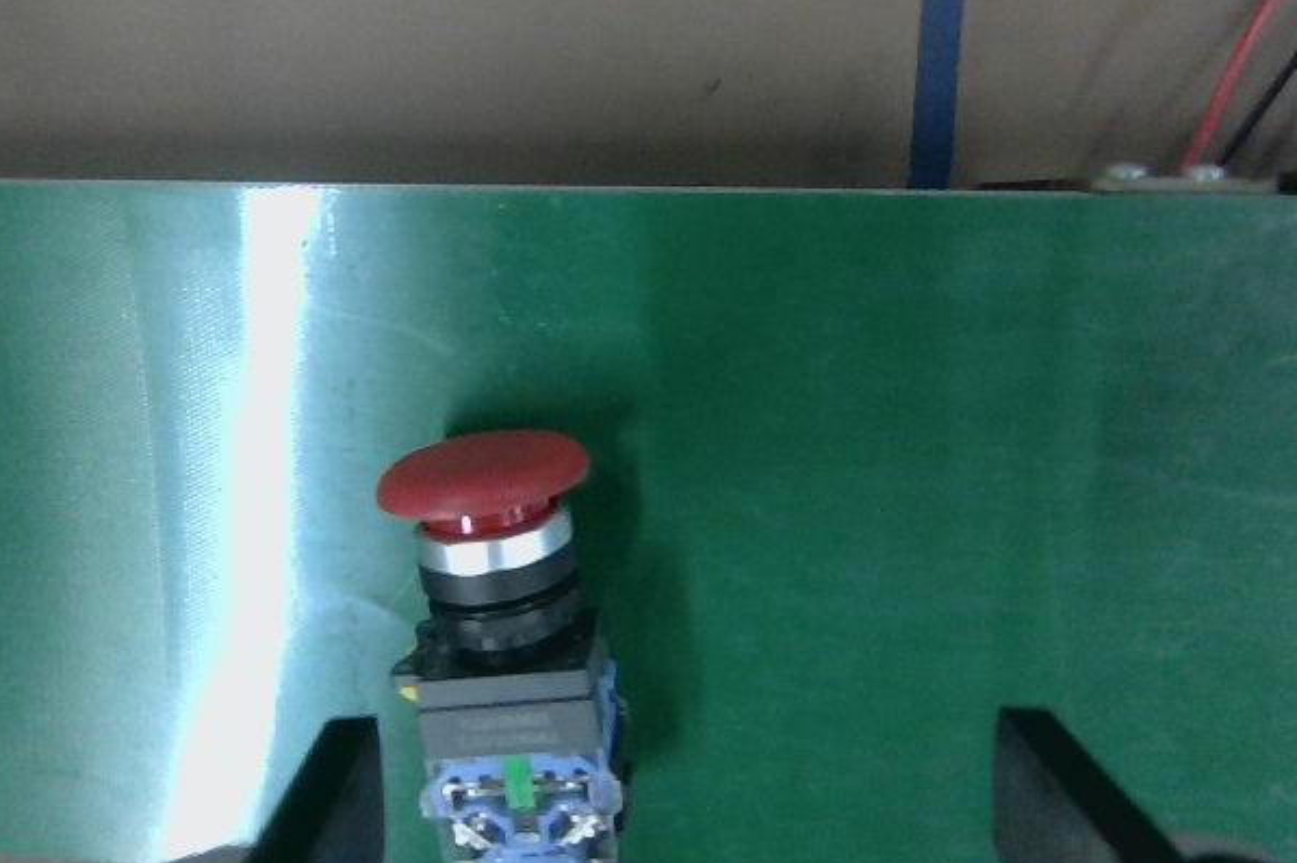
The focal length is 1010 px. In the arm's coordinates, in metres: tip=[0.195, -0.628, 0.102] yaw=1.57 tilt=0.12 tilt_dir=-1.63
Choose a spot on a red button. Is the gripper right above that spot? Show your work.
Red button: pixel (484, 482)
Where the gripper would land: (691, 646)
Error right in the image ≈ -0.032 m
Error up in the image ≈ 0.040 m
Image right, in the arm's axes = (cos(yaw), sin(yaw)) = (cos(1.57), sin(1.57)) = (0.001, 1.000)
Image up, in the arm's axes = (-sin(yaw), cos(yaw)) = (-1.000, 0.001)
Move = error right · image right + error up · image up = -0.032 · (0.001, 1.000) + 0.040 · (-1.000, 0.001) = (-0.040, -0.032) m
New position = tip + move = (0.195, -0.628) + (-0.040, -0.032) = (0.155, -0.660) m
Length of the move = √((-0.040)² + (-0.032)²) = 0.051 m
Lined up (within 0.02 m)? 0.051 ≥ 0.02, so no
